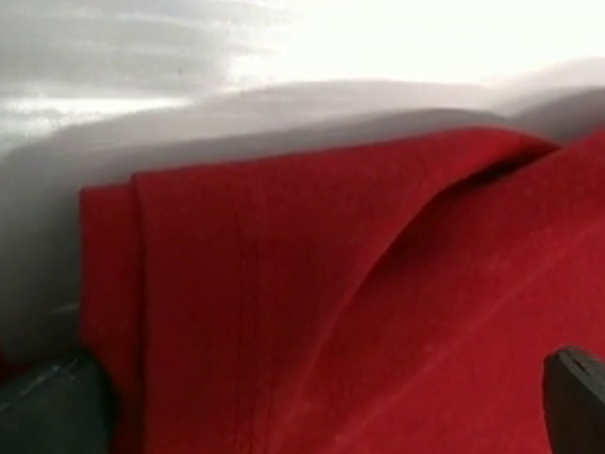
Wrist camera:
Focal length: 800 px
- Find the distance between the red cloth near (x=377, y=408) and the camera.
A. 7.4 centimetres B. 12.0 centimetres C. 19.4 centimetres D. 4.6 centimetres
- C
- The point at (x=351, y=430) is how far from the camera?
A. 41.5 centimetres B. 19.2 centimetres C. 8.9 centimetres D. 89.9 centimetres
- B
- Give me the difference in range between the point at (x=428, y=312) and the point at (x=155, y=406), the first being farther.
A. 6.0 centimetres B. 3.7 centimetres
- B
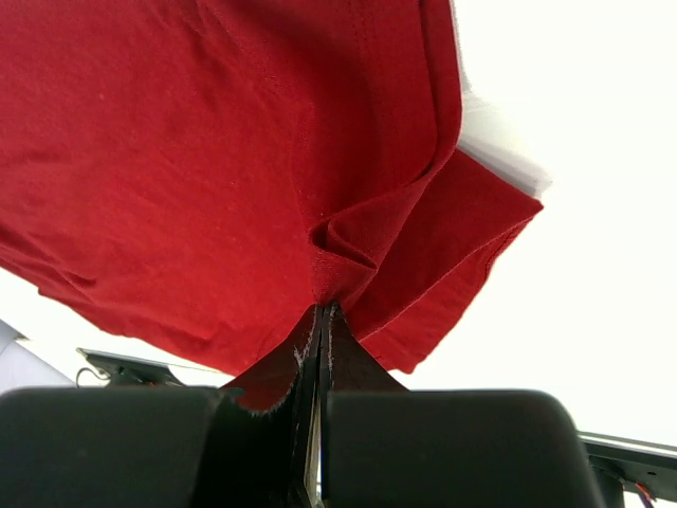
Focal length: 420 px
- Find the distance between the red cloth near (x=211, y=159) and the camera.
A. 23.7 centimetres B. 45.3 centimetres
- A
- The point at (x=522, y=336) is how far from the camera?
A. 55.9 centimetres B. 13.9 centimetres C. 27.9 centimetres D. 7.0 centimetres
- C
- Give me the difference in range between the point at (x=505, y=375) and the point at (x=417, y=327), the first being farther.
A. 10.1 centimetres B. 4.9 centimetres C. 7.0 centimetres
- B
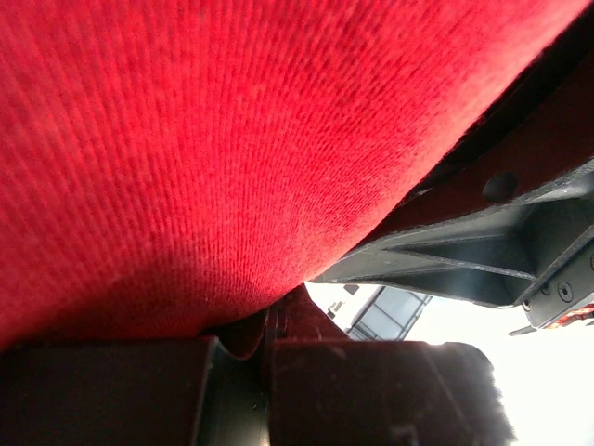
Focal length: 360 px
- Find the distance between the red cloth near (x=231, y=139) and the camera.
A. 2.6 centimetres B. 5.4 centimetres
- B
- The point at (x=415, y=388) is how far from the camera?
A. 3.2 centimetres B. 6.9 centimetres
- A
